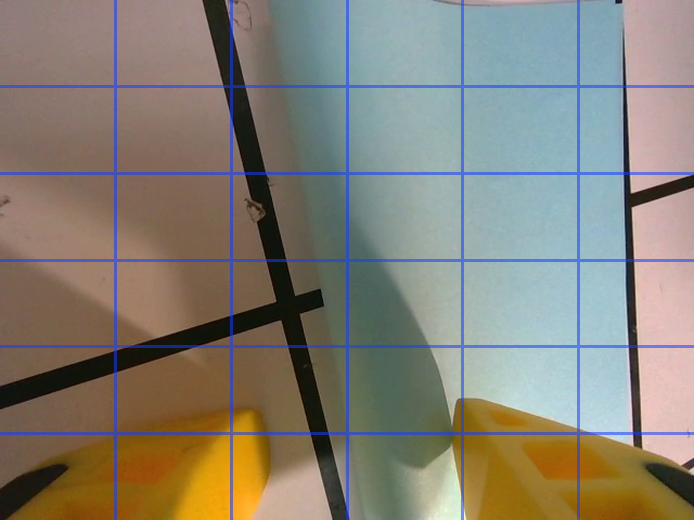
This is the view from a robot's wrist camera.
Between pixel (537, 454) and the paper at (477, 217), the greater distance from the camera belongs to the paper at (477, 217).
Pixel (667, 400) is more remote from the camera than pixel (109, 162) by 7 cm.
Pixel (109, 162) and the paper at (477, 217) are 8 cm apart.
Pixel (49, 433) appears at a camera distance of 8 cm.
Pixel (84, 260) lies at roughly 7 cm from the camera.
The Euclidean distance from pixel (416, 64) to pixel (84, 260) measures 7 cm.
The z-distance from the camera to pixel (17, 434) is 7 cm.
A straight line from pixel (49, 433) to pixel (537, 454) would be 8 cm long.
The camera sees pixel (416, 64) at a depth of 9 cm.
